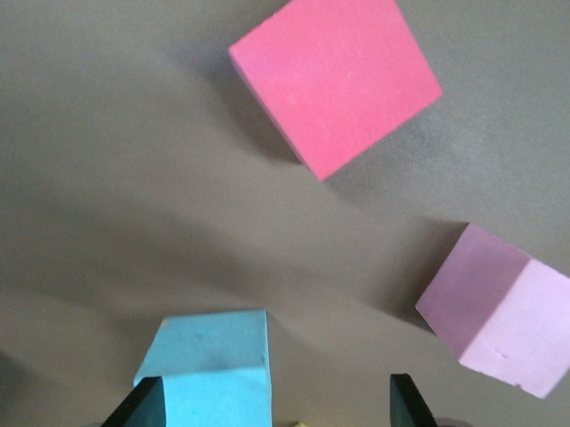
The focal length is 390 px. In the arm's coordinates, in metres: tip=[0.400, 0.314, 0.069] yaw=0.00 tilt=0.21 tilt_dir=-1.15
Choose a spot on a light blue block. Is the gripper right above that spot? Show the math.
Light blue block: pixel (212, 359)
Spot straight below the gripper: (273, 301)
Offset right in the picture ≈ -0.032 m
Offset up in the picture ≈ -0.006 m
Picture right, in the arm's axes = (cos(yaw), sin(yaw)) = (cos(0.00), sin(0.00)) = (1.000, 0.000)
Picture up, in the arm's axes = (-sin(yaw), cos(yaw)) = (0.000, 1.000)
Move = offset right × picture right + offset up × picture up = -0.032 × (1.000, 0.000) + (-0.006) × (0.000, 1.000) = (-0.032, -0.006) m
Goal = tip + move = (0.400, 0.314) + (-0.032, -0.006) = (0.368, 0.308) m
Distance to move = √((-0.032)² + (-0.006)²) = 0.033 m
Lined up (within 0.02 m)? 0.033 ≥ 0.02, so no
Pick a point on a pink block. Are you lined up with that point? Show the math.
Pink block: pixel (337, 70)
Spot straight below the gripper: (273, 301)
Offset right in the picture ≈ 0.026 m
Offset up in the picture ≈ 0.124 m
Picture right, in the arm's axes = (cos(yaw), sin(yaw)) = (cos(0.00), sin(0.00)) = (1.000, 0.000)
Picture up, in the arm's axes = (-sin(yaw), cos(yaw)) = (0.000, 1.000)
Move = offset right × picture right + offset up × picture up = 0.026 × (1.000, 0.000) + 0.124 × (0.000, 1.000) = (0.026, 0.124) m
Goal = tip + move = (0.400, 0.314) + (0.026, 0.124) = (0.426, 0.438) m
Distance to move = √(0.026² + 0.124²) = 0.127 m
Lined up (within 0.02 m)? 0.127 ≥ 0.02, so no
